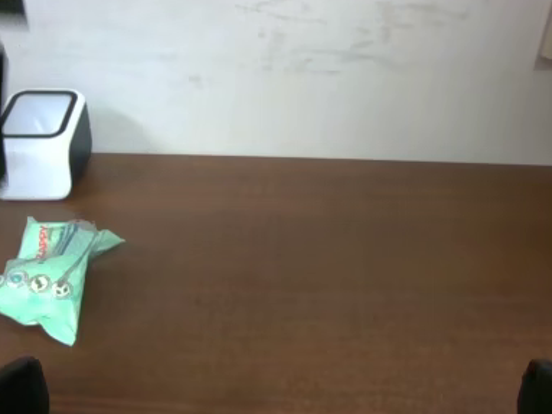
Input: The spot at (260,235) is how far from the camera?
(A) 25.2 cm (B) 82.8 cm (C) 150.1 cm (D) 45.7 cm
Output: D
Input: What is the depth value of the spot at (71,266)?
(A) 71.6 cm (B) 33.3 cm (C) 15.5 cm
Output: B
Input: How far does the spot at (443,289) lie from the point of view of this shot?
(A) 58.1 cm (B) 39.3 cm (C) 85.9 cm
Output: B
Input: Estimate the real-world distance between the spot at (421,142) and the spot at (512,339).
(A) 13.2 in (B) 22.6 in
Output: A
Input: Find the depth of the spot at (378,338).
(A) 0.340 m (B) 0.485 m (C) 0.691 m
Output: A
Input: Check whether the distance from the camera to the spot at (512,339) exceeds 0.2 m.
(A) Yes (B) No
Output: A
